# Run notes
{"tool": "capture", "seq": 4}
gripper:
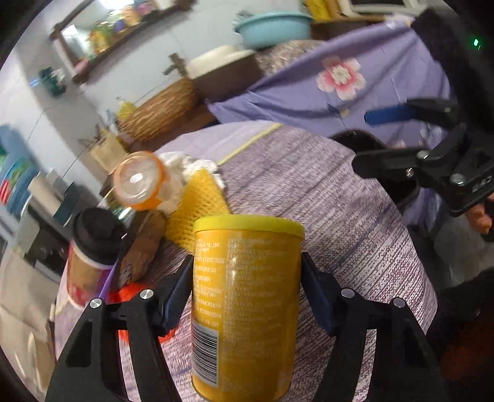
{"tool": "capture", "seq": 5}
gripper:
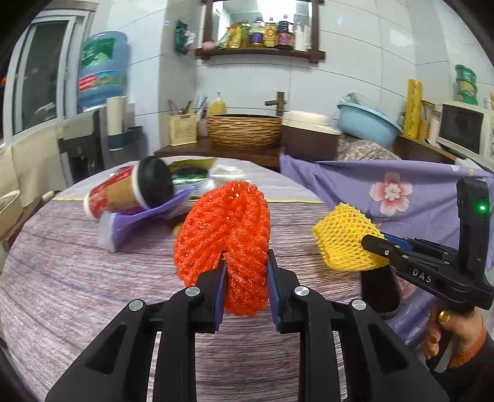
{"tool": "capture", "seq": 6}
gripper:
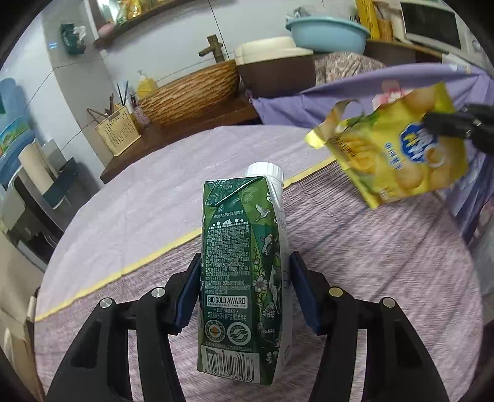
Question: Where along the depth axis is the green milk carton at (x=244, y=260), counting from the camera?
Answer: The depth is 8.9 centimeters.

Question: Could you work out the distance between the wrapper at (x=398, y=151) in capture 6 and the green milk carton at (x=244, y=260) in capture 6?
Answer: Close to 14.3 centimeters.

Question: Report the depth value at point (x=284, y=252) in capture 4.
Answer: It's roughly 8.3 centimeters from the lens.

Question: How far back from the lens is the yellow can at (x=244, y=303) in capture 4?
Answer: Roughly 7.3 centimeters from the viewpoint.

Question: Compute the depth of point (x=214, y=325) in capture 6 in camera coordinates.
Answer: Around 7.9 centimeters.

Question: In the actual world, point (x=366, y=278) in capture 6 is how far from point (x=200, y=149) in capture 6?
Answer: My estimate is 34.8 centimeters.

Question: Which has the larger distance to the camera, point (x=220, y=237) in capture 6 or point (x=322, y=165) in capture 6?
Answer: The more distant is point (x=322, y=165) in capture 6.

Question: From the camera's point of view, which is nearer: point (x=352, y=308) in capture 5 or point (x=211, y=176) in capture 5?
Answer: Point (x=352, y=308) in capture 5 is nearer.

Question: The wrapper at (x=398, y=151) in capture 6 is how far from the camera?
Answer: 11.2 centimeters.

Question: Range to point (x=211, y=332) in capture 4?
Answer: It's roughly 7.3 centimeters from the lens.

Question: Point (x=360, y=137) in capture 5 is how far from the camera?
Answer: 69.3 centimeters or so.

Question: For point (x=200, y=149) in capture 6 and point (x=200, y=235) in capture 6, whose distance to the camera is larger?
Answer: That would be point (x=200, y=149) in capture 6.

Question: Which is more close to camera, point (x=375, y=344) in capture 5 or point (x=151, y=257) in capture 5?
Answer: Point (x=375, y=344) in capture 5.

